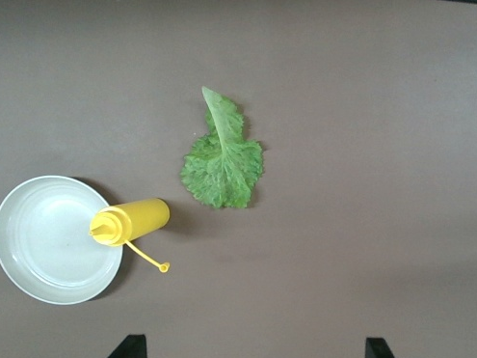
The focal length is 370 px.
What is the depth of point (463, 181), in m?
0.543
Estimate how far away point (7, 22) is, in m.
0.541
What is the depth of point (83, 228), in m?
0.569
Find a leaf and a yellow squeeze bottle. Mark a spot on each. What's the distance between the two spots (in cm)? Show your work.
Leaf: pixel (222, 169), depth ≈ 54.1 cm
Yellow squeeze bottle: pixel (118, 225), depth ≈ 41.8 cm
Offset across the image ≈ 12.3 cm
Depth offset = 54.1 - 41.8 = 12.3 cm
Straight-line distance = √(offset across the image² + depth offset²) = √(12.3² + 12.3²) = 17.4 cm
